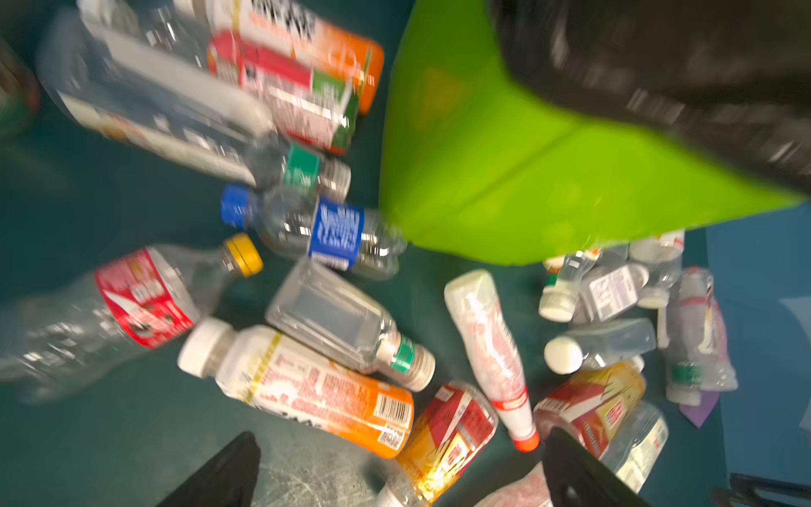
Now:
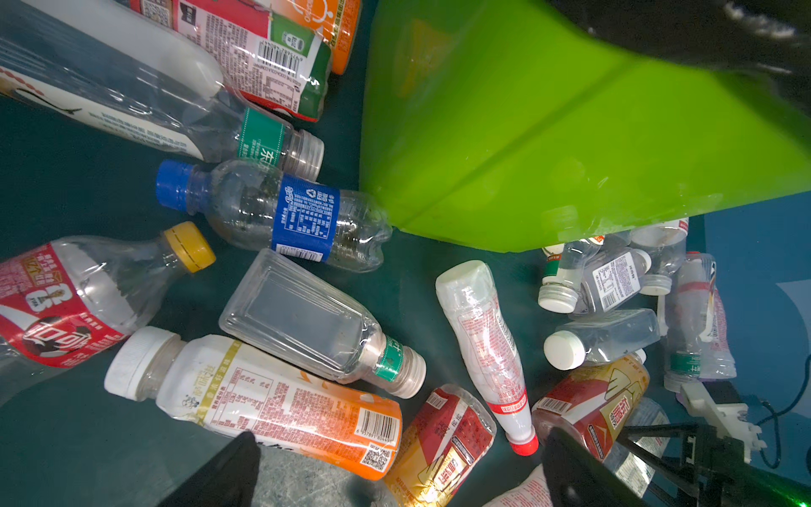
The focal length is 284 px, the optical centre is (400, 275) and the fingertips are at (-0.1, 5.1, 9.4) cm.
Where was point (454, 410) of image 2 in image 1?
[459, 401]
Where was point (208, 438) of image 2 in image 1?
[249, 415]
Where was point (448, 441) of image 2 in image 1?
[454, 428]
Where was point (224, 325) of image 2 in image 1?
[270, 318]
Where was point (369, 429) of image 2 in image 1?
[386, 411]
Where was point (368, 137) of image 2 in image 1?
[387, 165]
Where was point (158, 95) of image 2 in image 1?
[225, 137]
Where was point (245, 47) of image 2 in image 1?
[292, 97]
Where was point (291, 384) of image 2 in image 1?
[322, 369]
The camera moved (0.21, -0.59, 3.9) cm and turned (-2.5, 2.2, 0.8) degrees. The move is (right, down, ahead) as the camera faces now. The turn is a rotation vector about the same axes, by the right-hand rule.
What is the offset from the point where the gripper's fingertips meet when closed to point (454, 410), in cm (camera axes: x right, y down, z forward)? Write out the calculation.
Same point in image 1: (459, 401)
Lens distortion: small
Without the rotation = (459, 401) rotated by (2.5, -2.2, -0.8) degrees = (448, 385)
Parallax in y = 385 - 410 = -25 px
Pixels from centre = 385 - 275 = 110 px
Depth = (focal length * move down - pixels from centre * move ahead) / parallax = (284 * (-0.59) - 110 * 3.9) / (-25) = (-167.56 - 429) / (-25) = -596.56 / (-25) = 23.9 cm
Right of the camera ≈ 4.6 cm
Down from the camera ≈ 10.5 cm
From the fingertips = (right, down, depth) - fingertips = (4.6, 10.5, 23.9) - (-0.1, 5.1, 9.4) = (4.7, 5.4, 14.5) cm
If I closed now, would that point be between the fingertips? no
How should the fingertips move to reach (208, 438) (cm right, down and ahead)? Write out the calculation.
Same point in image 1: (249, 415)
Lens distortion: small
Without the rotation = (249, 415) rotated by (2.5, -2.2, -0.8) degrees = (240, 405)
Parallax in y = 405 - 438 = -33 px
Pixels from centre = 405 - 275 = 130 px
Depth = (focal length * move down - pixels from centre * move ahead) / parallax = (284 * (-0.59) - 130 * 3.9) / (-33) = (-167.56 - 507) / (-33) = -674.56 / (-33) = 20.4 cm
Right of the camera ≈ -13.8 cm
Down from the camera ≈ 10.8 cm
From the fingertips = (right, down, depth) - fingertips = (-13.8, 10.8, 20.4) - (-0.1, 5.1, 9.4) = (-13.7, 5.7, 11.0) cm
If I closed now, would that point be between the fingertips? no
